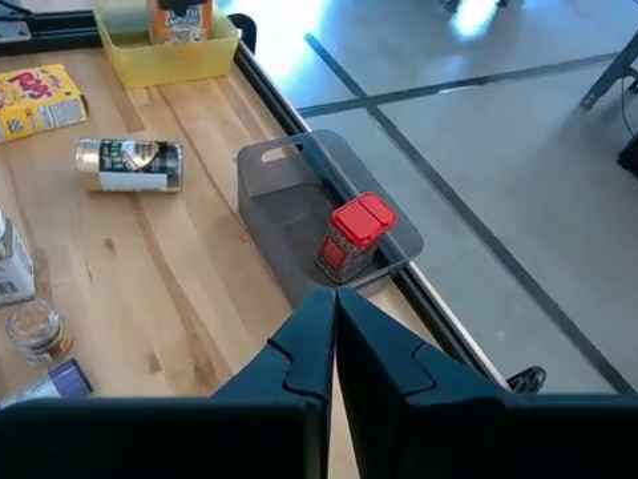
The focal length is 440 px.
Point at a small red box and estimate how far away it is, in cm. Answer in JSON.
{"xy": [363, 220], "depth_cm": 44.5}
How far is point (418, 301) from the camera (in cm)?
49.1
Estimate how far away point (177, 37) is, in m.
0.620
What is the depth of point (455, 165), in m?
2.045
